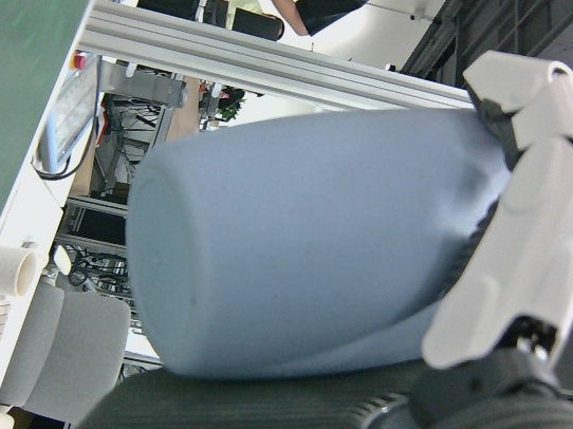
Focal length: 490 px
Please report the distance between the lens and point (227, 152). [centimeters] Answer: I'd estimate 14.1 cm.
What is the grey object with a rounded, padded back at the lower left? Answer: An office chair
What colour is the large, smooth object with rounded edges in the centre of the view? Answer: It is a pale greyish blue.
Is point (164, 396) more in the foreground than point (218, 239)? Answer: yes
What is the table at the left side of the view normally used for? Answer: It is normally used as a surface for working or placing items.
